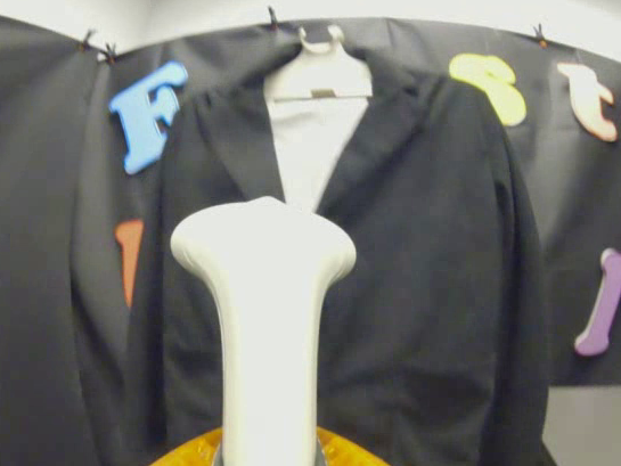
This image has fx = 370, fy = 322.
How far would I have to move to get from the white garment steamer at (266, 382) to the point at (481, 233) in a straight line, in cm? 28.8 cm
What's the depth of the black jacket at (436, 303) in this frame, in cm? 31.3 cm
How far is the white garment steamer at (266, 382) from where the picture was taken, in cm? 11.6 cm
distance from camera to the point at (42, 209), in cm? 71.1 cm
depth of the white shirt at (315, 148)
I need it in cm. 38.6 cm
Is the point at (203, 464) set back farther from the camera than the point at (299, 80)? (Y/N) N
